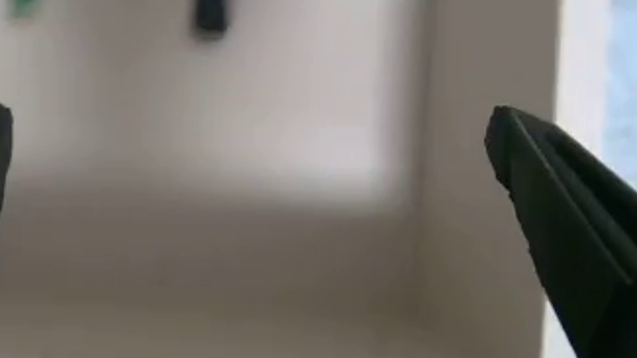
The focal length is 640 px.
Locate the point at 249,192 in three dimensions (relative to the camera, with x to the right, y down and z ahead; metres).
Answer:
(-0.043, 0.008, 0.385)

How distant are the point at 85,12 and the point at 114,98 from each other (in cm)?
5.4

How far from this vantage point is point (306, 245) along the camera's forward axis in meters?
0.40

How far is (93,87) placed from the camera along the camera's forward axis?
35.9cm

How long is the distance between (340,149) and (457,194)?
76 millimetres

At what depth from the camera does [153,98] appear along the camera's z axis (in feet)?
1.21

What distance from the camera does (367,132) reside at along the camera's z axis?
1.300 feet

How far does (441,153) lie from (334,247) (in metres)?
0.09

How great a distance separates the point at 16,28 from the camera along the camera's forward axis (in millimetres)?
345

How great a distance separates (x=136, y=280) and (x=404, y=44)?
0.712ft

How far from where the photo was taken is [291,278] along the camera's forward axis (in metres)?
0.40

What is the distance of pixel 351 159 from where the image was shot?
1.299 feet

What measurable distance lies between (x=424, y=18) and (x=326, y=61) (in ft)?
0.21

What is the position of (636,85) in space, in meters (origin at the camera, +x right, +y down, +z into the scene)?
(0.362, -0.111, 0.805)

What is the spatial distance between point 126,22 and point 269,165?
121 mm

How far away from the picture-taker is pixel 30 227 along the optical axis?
0.36 m

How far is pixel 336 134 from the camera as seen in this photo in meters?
0.39

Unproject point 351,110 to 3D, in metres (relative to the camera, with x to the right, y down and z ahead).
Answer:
(0.018, -0.042, 0.394)
